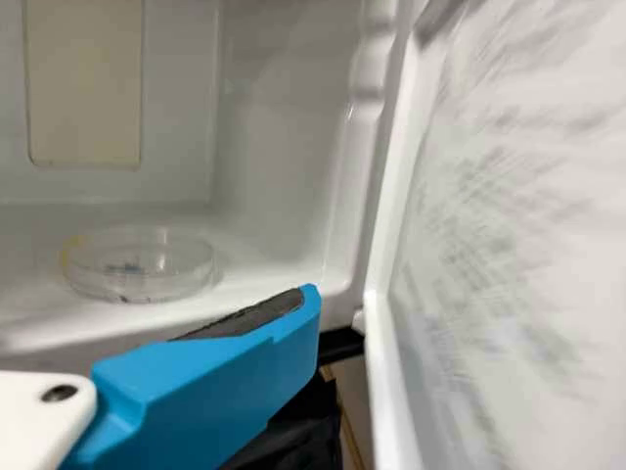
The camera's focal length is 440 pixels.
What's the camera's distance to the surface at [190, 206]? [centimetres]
The surface at [190, 206] sits about 48.8 centimetres away.
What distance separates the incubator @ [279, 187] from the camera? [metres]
The camera is 0.387 metres from the incubator @ [279, 187].
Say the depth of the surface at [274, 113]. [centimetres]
Estimated at 38.5 centimetres.
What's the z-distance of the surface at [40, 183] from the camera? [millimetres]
About 410 millimetres.
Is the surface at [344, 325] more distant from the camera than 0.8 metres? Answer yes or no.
no
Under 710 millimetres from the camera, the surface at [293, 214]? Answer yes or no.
yes
